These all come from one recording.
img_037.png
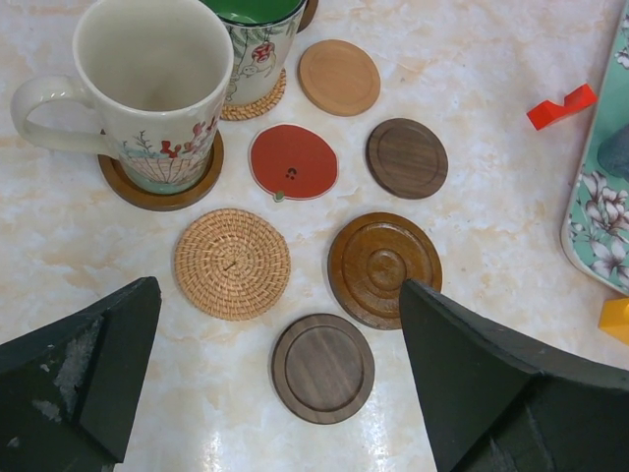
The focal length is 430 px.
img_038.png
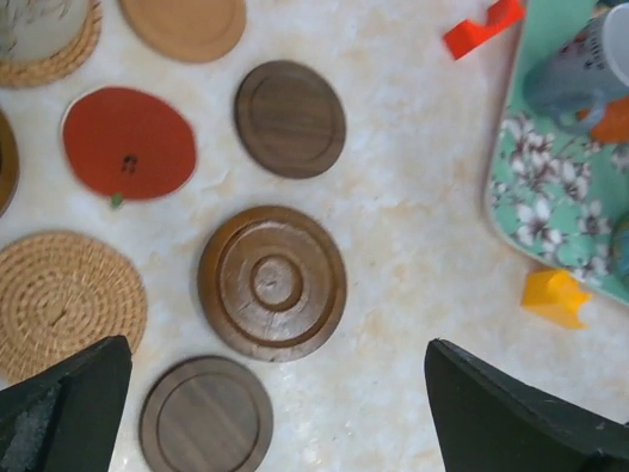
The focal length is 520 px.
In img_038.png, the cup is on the right.
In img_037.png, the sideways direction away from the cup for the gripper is right.
